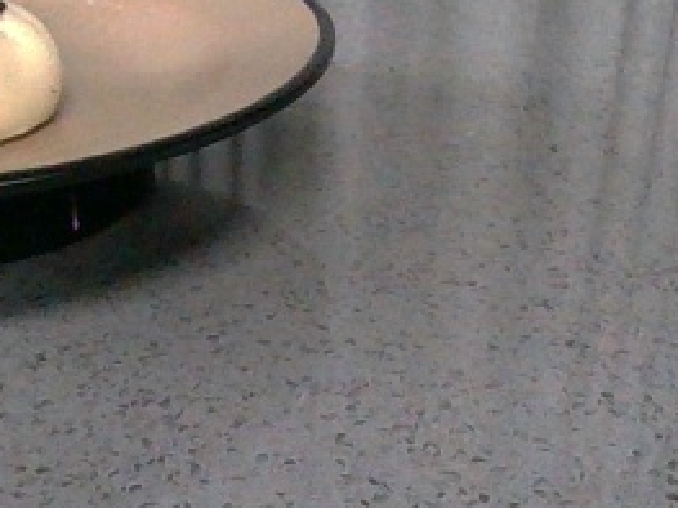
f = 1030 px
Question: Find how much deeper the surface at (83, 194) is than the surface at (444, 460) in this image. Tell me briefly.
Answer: Approximately 9.9 centimeters.

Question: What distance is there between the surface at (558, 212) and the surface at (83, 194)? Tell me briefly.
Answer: Around 14.3 centimeters, point to point.

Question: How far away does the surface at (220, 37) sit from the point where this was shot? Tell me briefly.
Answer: I'd say 33.8 centimeters.

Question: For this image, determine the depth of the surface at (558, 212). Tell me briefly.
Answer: 31.4 centimeters from the camera.

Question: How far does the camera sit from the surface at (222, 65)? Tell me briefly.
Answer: That's 32.0 centimeters.

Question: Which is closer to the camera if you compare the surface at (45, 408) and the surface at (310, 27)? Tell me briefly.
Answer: The surface at (45, 408) is closer.

